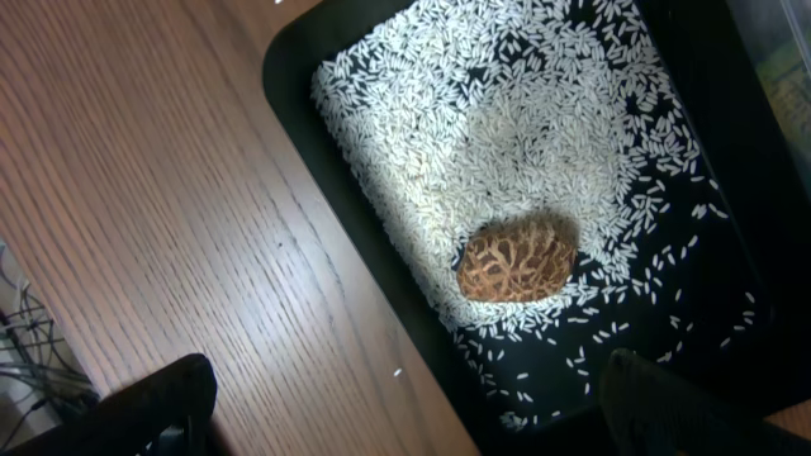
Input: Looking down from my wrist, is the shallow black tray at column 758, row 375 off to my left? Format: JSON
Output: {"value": false}
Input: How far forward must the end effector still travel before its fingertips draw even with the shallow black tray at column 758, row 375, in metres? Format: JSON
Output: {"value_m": 0.095}
